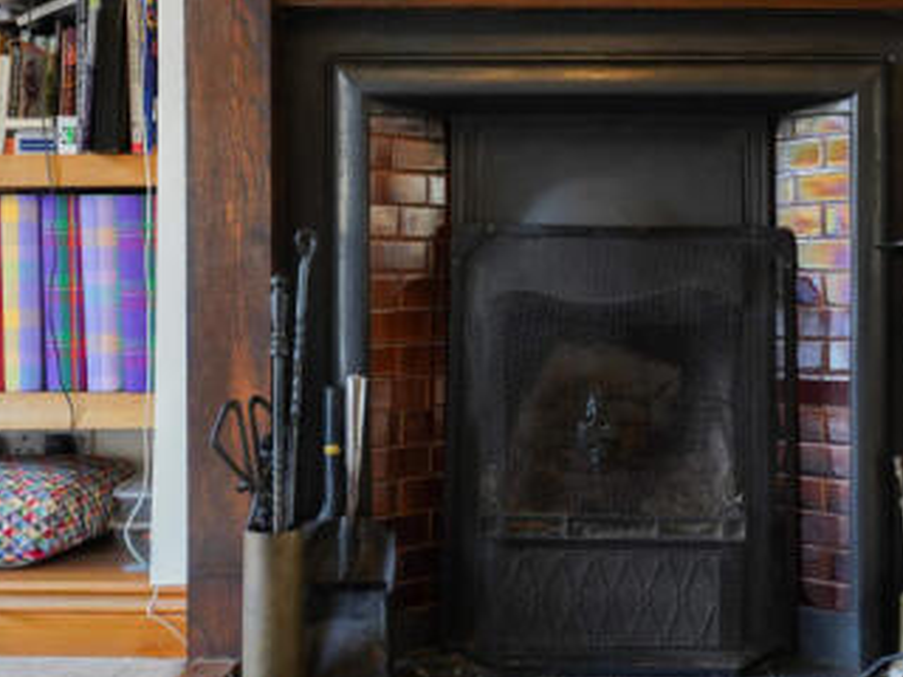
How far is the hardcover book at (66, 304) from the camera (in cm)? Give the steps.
Edges: (56, 194), (65, 391)
True size ≈ 33.9 cm
Size in pixels = √((65 - 56)² + (391 - 194)²) = 197 px
Focal length ≈ 1230 px
Depth = focal length · true size / size in pixels = 1230 · 33.9 / 197 = 211.7 cm
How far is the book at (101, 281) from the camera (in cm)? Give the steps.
Edges: (97, 194), (103, 392)
True size ≈ 32.8 cm
Size in pixels = √((103 - 97)² + (392 - 194)²) = 198 px
Depth = focal length · true size / size in pixels = 1230 · 32.8 / 198 = 203.8 cm
